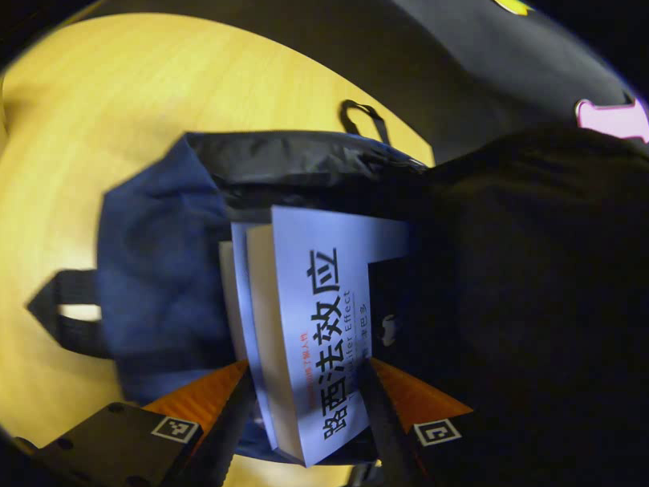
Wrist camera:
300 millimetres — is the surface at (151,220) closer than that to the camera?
yes
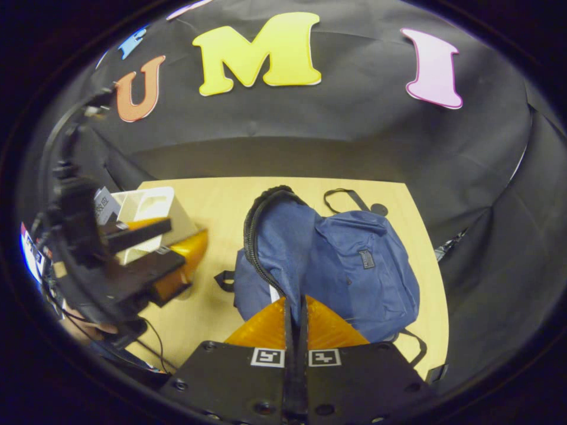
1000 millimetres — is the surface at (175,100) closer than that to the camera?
yes
